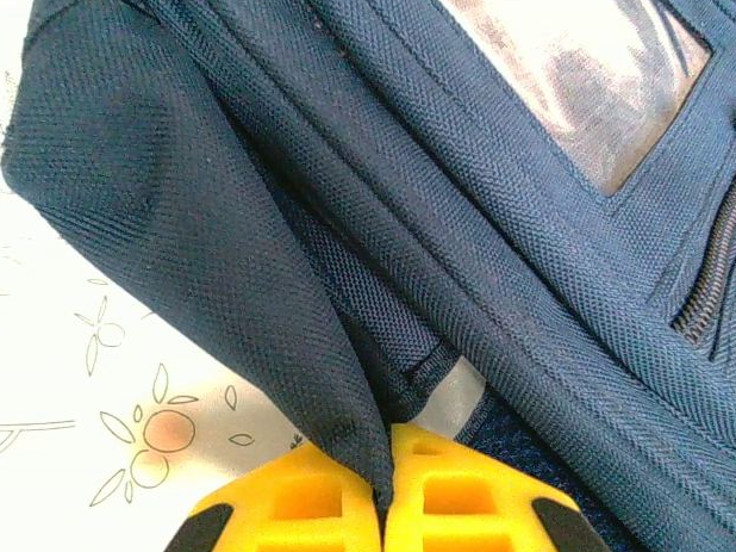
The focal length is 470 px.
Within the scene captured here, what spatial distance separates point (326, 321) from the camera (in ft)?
0.312

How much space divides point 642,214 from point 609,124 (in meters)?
0.049

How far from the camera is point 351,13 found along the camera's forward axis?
0.410 feet

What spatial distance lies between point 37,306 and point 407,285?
96 millimetres

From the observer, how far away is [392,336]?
0.122 metres

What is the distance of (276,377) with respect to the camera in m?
0.088

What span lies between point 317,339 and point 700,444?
117mm

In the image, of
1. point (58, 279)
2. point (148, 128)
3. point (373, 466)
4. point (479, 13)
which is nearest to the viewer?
point (373, 466)

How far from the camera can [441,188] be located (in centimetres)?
12.7

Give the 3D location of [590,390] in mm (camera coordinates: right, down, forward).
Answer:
(58, 30, 120)

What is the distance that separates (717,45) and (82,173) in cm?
28.1

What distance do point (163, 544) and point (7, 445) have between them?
45mm

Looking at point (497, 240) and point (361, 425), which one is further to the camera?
point (497, 240)

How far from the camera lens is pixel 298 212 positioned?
0.415ft

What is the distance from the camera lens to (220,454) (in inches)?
5.11

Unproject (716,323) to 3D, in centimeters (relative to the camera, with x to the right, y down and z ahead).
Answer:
(11.7, 1.6, 15.3)

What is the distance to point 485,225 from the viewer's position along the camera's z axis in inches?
5.08

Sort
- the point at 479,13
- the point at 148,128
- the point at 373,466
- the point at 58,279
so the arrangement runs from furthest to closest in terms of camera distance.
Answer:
the point at 479,13
the point at 58,279
the point at 148,128
the point at 373,466

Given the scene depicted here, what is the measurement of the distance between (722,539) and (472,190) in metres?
0.115

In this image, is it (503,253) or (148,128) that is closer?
(148,128)

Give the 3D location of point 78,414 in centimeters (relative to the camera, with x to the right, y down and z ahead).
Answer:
(-7.4, 3.5, 11.7)

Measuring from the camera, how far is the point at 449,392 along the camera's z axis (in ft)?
0.406

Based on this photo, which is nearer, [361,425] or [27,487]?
[361,425]
